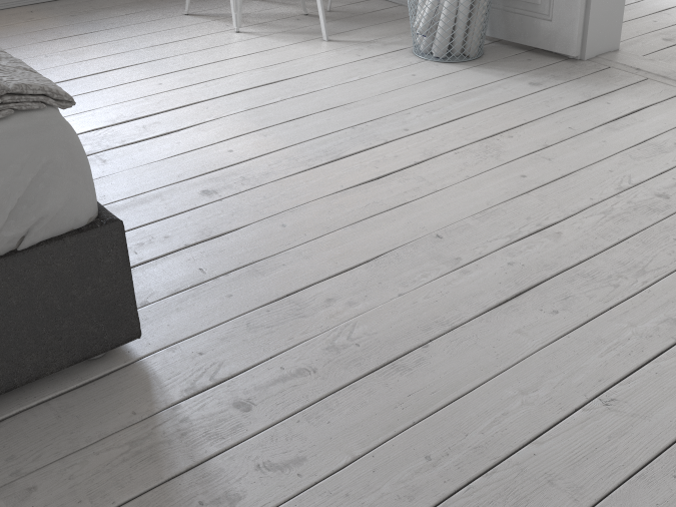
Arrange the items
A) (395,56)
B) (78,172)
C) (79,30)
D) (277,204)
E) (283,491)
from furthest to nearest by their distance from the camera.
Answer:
(79,30) > (395,56) > (277,204) > (78,172) > (283,491)

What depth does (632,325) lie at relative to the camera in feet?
6.31

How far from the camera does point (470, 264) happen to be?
2.16 m

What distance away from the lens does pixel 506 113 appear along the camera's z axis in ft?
9.87

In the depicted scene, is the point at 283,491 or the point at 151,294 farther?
the point at 151,294

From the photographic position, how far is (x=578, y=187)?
2.51m

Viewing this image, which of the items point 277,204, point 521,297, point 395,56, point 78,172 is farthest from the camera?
point 395,56

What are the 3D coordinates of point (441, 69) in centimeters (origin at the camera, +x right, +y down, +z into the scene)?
(40, -71, 341)

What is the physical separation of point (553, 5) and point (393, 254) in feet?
5.57

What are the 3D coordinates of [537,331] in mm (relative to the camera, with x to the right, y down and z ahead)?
(434, 169, 1917)

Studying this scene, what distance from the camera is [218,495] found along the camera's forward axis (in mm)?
1547

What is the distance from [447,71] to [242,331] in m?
1.79

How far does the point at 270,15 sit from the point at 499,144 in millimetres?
1726

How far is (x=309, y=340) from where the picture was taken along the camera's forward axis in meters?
1.92

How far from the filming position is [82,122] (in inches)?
119

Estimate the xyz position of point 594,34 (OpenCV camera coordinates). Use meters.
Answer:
(1.02, -0.87, 3.45)

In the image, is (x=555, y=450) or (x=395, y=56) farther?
(x=395, y=56)

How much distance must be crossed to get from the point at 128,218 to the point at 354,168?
67cm

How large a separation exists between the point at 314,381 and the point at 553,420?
0.47m

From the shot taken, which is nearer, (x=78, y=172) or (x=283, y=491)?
(x=283, y=491)

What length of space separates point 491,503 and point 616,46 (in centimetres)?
259

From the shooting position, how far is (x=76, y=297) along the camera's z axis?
175 centimetres

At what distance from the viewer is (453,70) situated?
3.40 meters
